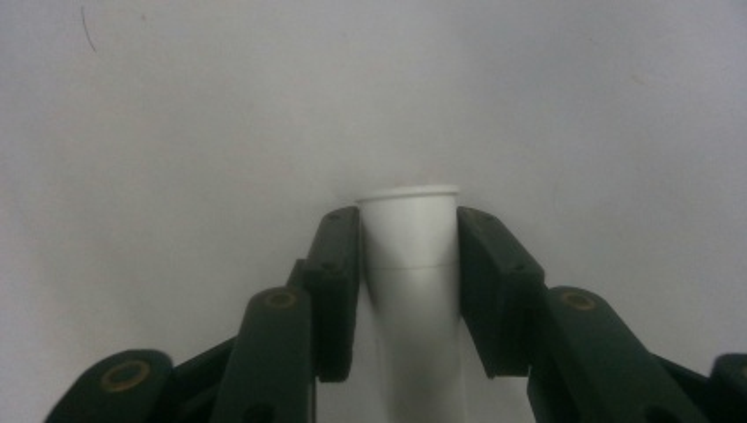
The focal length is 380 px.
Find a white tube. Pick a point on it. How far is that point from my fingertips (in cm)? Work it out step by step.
Where the fingertips would meet: at (403, 234), depth ≈ 11.2 cm
White tube: at (407, 215), depth ≈ 8.0 cm
Forward = object depth - fingertip depth = 8.0 - 11.2 = -3.2 cm
Right of the fingertips ≈ -0.2 cm
Down from the fingertips ≈ -0.6 cm
Distance = sqrt(forward^2 + right^2 + down^2) = sqrt((-3.2)^2 + (-0.2)^2 + (-0.6)^2) = 3.3 cm
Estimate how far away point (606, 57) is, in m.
0.117
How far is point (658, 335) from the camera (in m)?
0.114
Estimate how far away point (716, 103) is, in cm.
11.7
